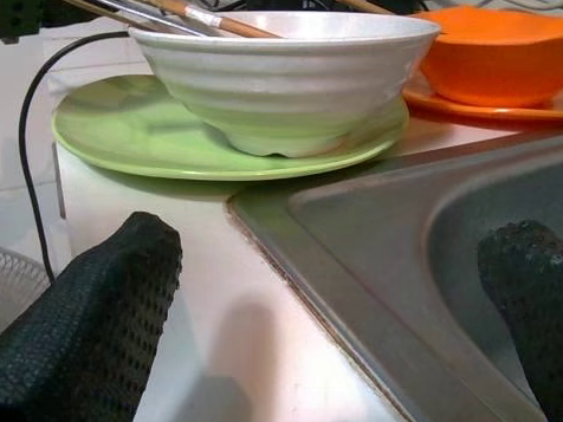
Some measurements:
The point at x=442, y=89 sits 35 centimetres from the camera.
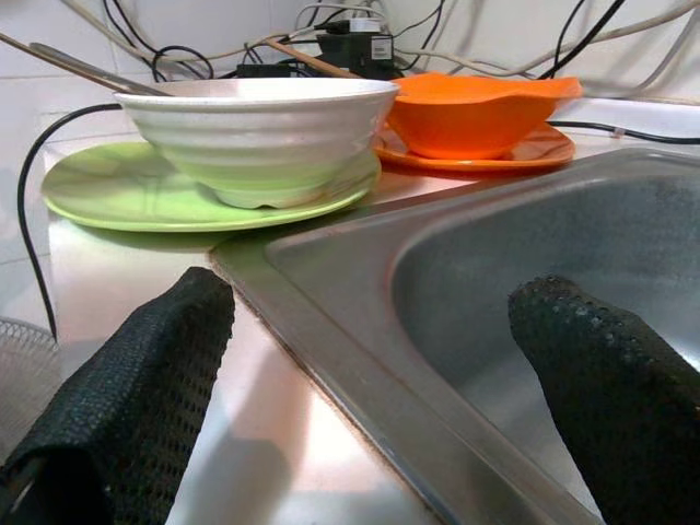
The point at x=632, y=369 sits 7 centimetres from the camera.
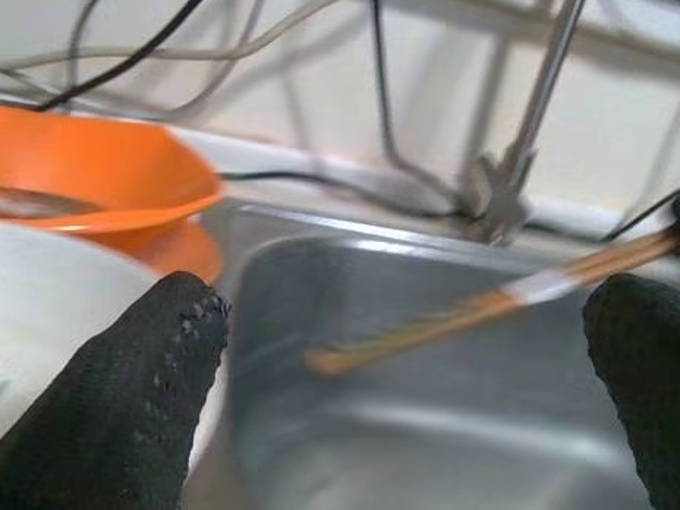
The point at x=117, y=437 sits 7 centimetres from the camera.
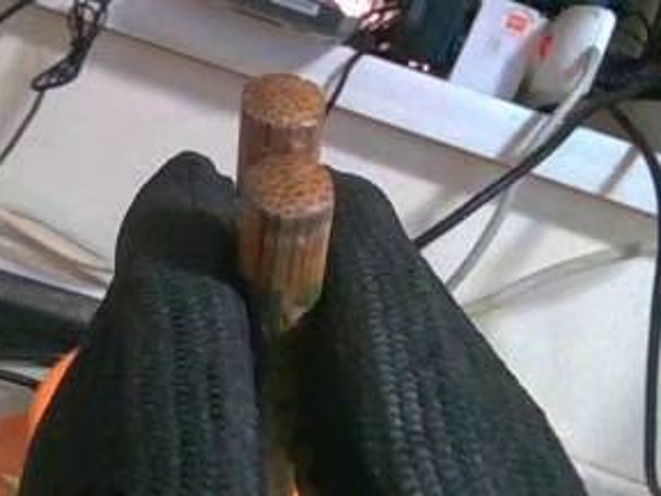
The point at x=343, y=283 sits 8 centimetres from the camera.
